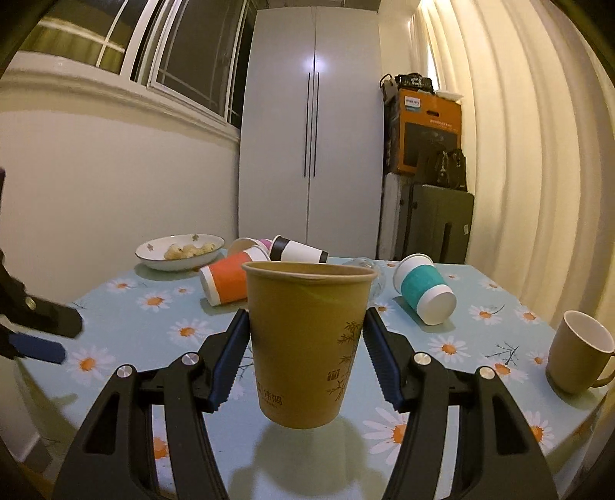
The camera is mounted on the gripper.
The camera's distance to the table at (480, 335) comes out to 23.6 centimeters.
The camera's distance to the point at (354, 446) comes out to 12.3 centimeters.
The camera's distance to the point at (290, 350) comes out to 9.4 centimeters.
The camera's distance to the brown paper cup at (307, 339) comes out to 9.2 centimeters.
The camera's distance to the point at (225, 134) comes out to 130.7 centimeters.
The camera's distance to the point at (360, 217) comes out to 159.5 centimeters.
